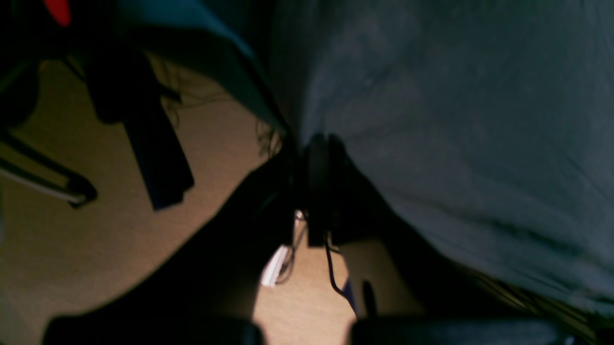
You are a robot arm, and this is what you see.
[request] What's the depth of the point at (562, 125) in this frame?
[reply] 0.192 m
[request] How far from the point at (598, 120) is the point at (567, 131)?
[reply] 0.024 m
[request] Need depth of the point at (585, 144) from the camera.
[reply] 0.193 m
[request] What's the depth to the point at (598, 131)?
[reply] 0.191 m
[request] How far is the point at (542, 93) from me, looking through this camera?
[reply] 0.188 m
